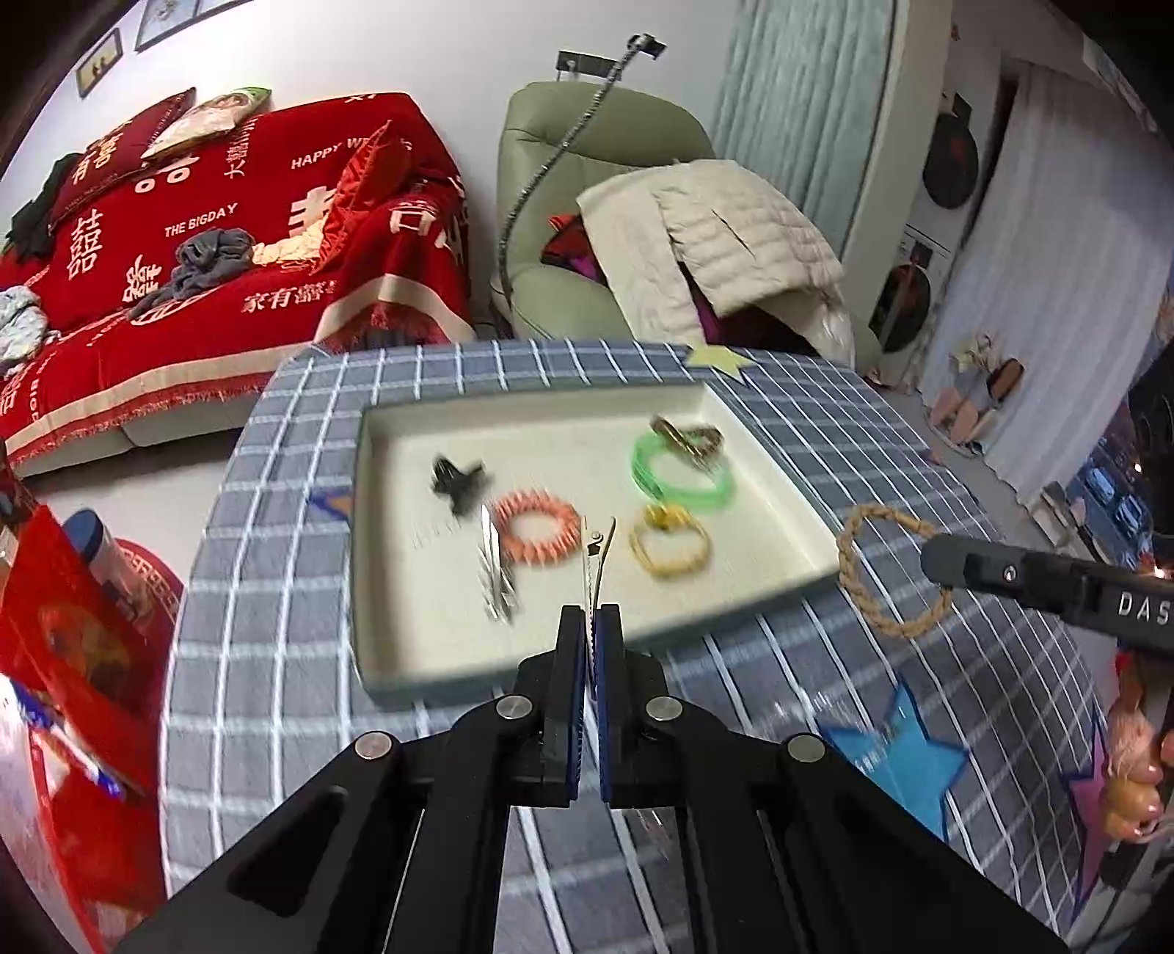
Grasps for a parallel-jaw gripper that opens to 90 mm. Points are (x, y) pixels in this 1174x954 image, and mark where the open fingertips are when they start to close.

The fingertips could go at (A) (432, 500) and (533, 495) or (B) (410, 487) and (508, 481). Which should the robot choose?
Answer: B

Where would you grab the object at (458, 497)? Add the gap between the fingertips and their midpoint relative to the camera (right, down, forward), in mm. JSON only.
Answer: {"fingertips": [[426, 478], [483, 499]], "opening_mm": 44, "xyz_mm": [-90, -9, 284]}

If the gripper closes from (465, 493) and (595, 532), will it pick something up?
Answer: No

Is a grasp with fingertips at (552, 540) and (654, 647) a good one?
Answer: No

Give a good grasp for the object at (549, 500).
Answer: [[475, 520], [609, 573]]

